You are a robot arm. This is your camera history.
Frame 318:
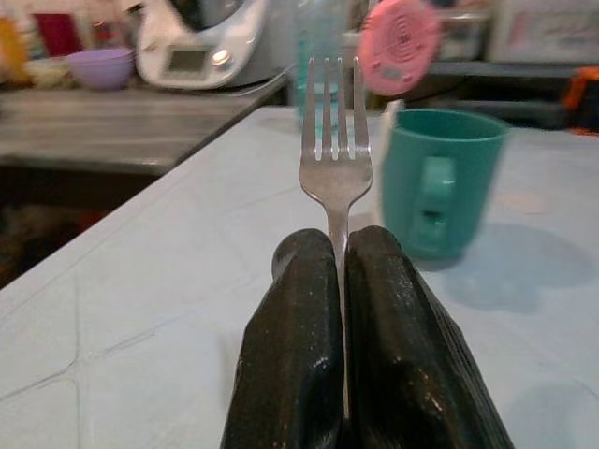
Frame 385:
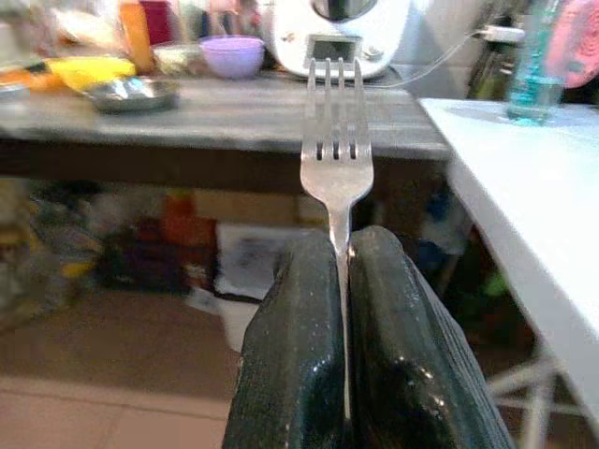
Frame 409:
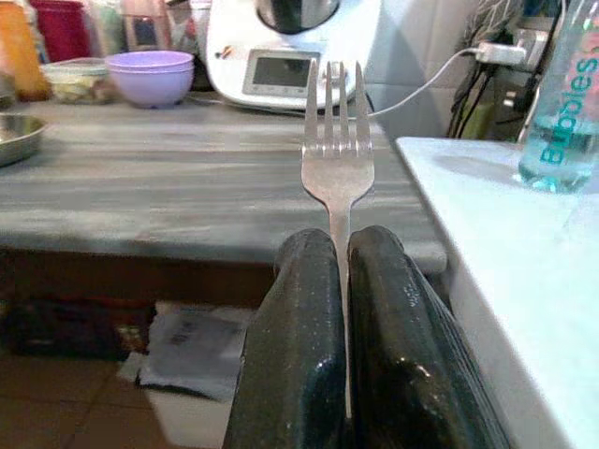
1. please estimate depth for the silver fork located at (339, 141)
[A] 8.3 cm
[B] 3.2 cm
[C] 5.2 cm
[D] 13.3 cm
[D]
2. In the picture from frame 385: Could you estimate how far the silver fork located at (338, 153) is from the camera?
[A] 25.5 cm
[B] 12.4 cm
[B]
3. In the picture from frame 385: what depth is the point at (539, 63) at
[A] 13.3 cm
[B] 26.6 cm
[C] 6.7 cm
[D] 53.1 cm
[D]
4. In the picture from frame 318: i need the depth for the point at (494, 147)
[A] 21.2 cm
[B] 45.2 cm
[A]
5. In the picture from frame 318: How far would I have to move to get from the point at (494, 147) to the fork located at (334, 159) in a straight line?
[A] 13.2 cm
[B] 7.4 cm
[A]
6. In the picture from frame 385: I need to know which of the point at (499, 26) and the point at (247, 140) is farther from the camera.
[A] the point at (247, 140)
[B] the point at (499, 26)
[B]
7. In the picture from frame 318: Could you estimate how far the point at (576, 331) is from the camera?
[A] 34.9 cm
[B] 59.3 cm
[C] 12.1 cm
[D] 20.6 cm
[D]
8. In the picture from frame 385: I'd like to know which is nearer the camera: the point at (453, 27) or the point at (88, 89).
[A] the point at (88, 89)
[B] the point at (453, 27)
[A]
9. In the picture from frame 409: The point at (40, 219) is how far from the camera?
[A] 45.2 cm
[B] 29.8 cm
[B]
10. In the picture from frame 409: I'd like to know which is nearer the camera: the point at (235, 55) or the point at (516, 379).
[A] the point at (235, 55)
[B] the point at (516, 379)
[B]
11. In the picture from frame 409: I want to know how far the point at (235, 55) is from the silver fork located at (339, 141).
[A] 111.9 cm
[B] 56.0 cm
[B]
